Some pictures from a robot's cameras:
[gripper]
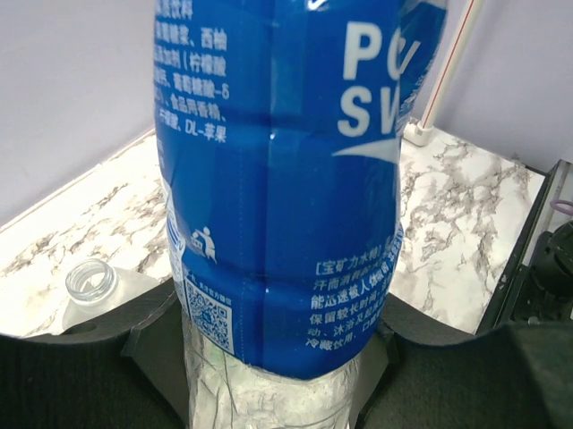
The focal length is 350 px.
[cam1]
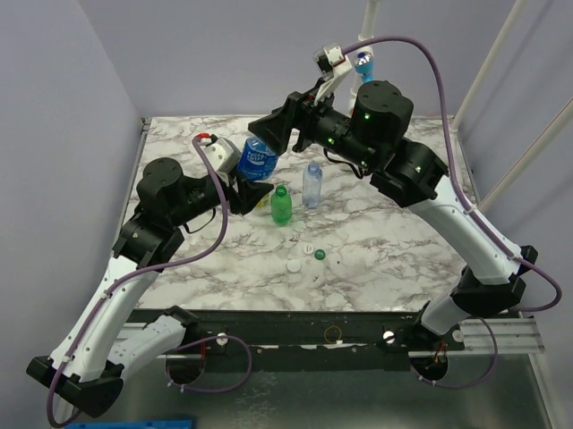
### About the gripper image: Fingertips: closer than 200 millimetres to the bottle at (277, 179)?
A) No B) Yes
B

